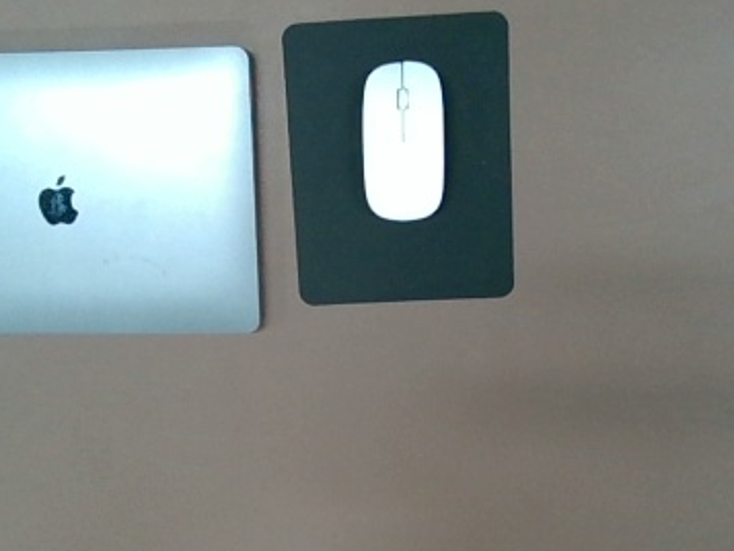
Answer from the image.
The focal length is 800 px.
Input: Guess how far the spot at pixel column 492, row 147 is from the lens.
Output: 59.5 centimeters
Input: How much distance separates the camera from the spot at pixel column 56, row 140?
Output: 60.6 centimeters
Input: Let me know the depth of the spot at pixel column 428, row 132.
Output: 58.5 centimeters
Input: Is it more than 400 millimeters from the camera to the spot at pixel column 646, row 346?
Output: yes
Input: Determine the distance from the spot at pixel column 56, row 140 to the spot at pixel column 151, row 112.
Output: 7.6 centimeters
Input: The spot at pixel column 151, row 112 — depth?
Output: 59.8 centimeters
